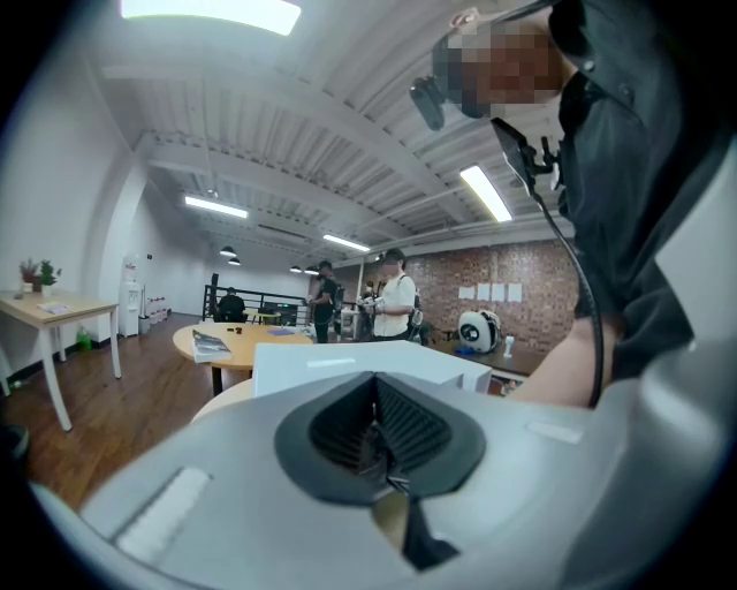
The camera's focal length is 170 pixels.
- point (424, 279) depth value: 3.77 m
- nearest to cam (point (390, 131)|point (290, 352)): point (290, 352)
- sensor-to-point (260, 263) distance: 4.23 m
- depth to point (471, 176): 1.30 m
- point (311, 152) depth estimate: 1.87 m
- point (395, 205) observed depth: 3.07 m
